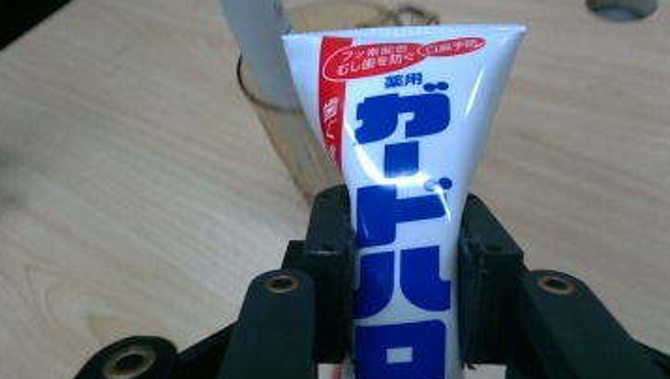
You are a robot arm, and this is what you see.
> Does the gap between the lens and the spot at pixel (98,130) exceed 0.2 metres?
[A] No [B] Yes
[B]
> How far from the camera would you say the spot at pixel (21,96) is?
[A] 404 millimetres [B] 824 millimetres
[A]
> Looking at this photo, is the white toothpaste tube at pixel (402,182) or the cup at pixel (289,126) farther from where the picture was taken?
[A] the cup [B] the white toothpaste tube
[A]
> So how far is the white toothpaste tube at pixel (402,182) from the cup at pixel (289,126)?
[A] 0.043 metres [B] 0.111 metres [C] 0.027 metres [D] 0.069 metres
[B]
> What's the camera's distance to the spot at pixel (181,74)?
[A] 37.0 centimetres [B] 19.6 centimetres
[A]
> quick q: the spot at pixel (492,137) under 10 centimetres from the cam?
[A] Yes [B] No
[B]
